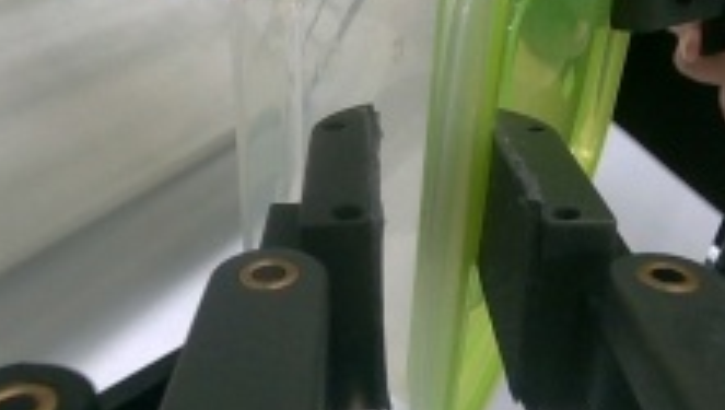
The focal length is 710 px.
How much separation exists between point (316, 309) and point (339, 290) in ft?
0.043

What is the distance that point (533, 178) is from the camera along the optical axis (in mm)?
89

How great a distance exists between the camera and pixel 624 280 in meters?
0.075

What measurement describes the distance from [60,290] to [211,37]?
17.9 cm

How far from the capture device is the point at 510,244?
0.298 feet

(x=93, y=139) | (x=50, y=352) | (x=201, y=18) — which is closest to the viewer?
(x=50, y=352)

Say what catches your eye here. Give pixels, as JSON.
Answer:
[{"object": "green lid", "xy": [539, 4]}, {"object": "clear tub", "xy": [342, 4]}]

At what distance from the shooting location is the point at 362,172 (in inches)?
3.74

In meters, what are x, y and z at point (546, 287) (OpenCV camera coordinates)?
(0.021, 0.010, 0.083)

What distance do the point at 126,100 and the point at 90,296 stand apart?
0.106 meters

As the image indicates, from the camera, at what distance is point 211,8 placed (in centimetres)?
43.1

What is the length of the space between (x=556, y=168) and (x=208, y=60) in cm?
33.8

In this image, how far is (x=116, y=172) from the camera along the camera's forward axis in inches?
13.11

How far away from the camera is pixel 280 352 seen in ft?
0.213

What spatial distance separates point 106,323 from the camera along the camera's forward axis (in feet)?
0.999

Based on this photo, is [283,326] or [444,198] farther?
[444,198]

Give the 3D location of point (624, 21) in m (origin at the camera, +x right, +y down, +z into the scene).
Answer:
(0.077, -0.054, 0.206)

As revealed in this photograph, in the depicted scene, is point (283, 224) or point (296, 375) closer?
point (296, 375)
